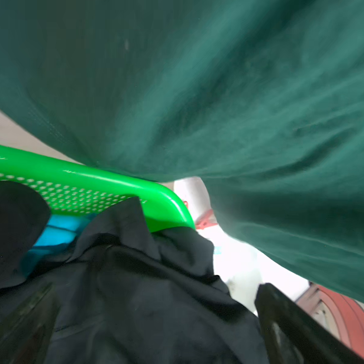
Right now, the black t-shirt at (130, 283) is 9 cm from the gripper tips.
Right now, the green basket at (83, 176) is 12 cm from the gripper tips.
